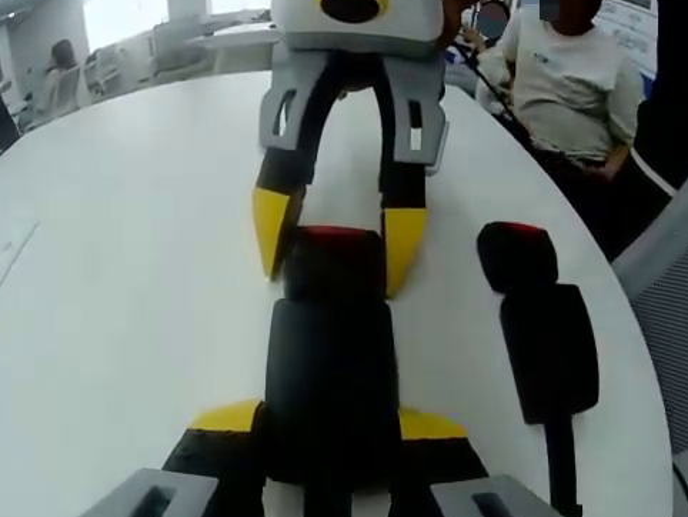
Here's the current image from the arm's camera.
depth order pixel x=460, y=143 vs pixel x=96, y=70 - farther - Pixel x=96, y=70
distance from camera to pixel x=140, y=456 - 9.1 cm
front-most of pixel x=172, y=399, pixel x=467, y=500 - Pixel x=467, y=500
